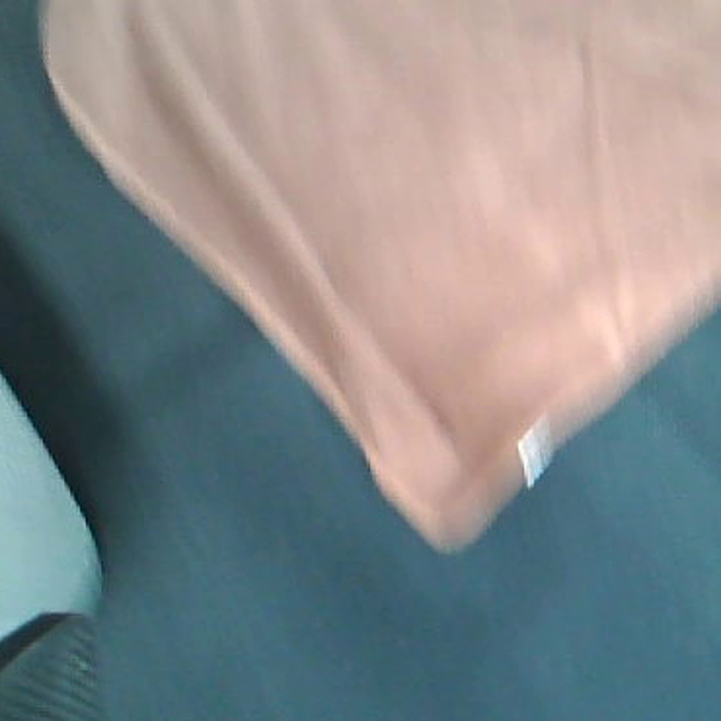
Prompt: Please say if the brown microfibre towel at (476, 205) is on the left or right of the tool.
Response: right

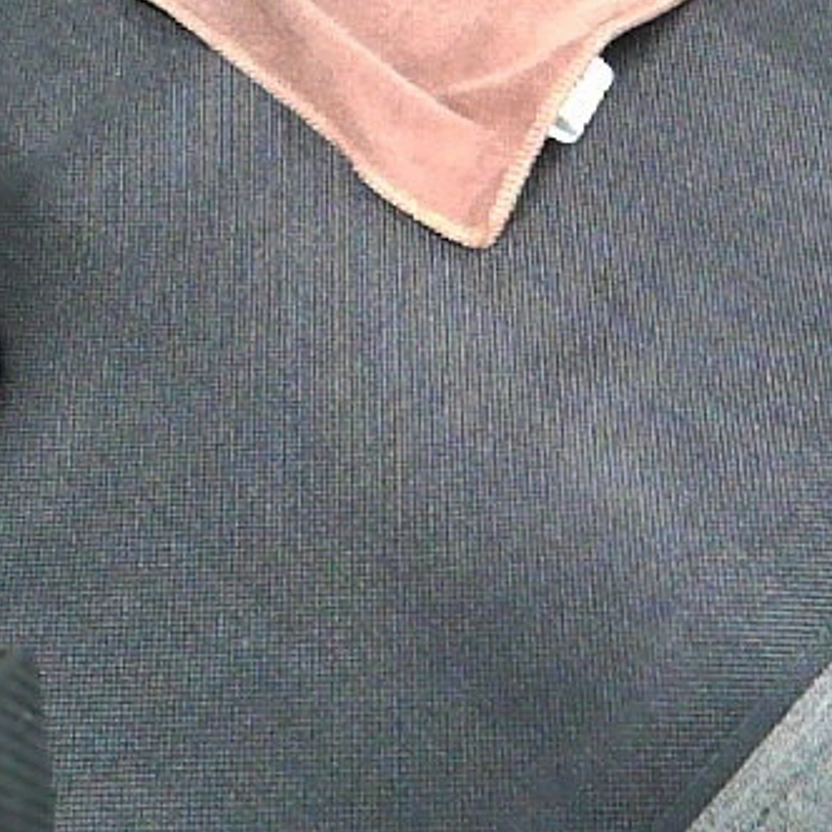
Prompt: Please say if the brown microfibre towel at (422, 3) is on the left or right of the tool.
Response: left

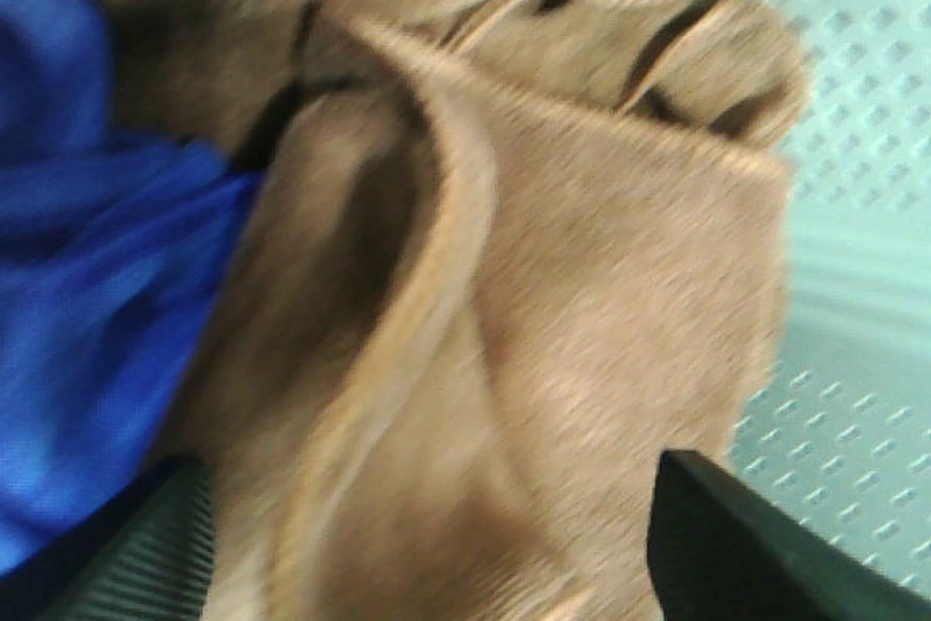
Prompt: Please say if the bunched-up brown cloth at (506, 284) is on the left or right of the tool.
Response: right

